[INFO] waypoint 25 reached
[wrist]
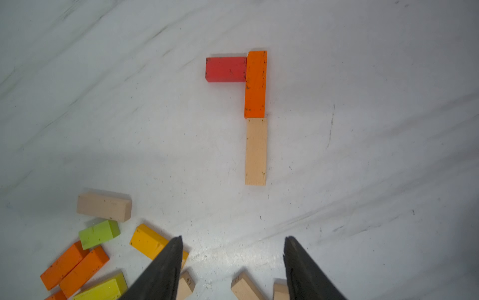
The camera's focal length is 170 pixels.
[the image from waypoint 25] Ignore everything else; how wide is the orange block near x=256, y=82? 2.9cm
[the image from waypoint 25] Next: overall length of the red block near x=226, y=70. 6.0cm
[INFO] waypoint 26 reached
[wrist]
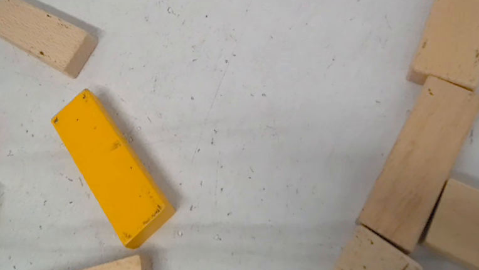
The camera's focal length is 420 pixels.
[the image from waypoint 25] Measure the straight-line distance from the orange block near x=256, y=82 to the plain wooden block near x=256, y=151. 9.2cm
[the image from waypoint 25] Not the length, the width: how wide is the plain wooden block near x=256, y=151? 3.0cm
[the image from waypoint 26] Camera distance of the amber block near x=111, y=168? 23.4cm
